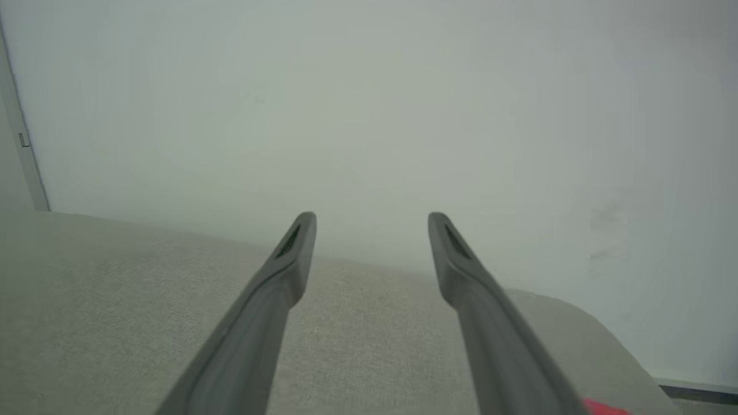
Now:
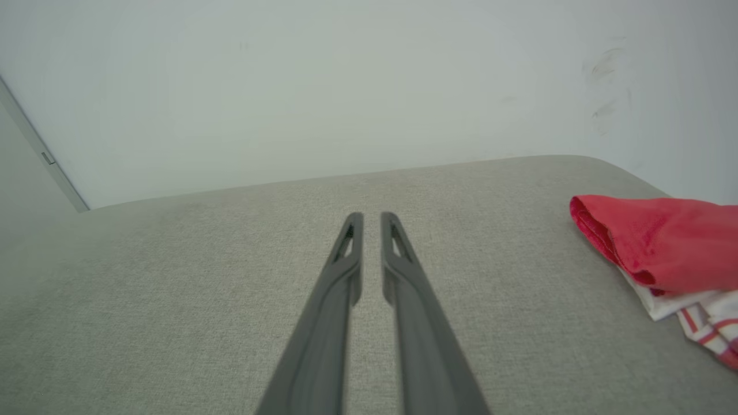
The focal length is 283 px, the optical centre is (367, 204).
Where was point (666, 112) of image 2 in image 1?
[660, 273]
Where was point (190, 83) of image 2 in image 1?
[195, 115]
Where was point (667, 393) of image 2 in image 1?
out of view
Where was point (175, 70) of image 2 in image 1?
[185, 98]
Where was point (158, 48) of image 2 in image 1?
[174, 73]
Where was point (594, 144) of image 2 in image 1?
[584, 286]
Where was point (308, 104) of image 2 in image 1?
[309, 170]
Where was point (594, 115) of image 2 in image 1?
[589, 258]
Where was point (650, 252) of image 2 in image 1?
out of view
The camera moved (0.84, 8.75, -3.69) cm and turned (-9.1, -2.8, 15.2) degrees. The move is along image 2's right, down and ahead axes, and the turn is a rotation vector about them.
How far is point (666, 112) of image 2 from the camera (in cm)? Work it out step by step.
In image 1: (660, 273)
Lens distortion: too large to triangulate
Estimated depth: about 58.8 cm
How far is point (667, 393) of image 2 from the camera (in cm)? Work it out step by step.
In image 1: out of view, so can't triangulate
Estimated depth: about 16.2 cm
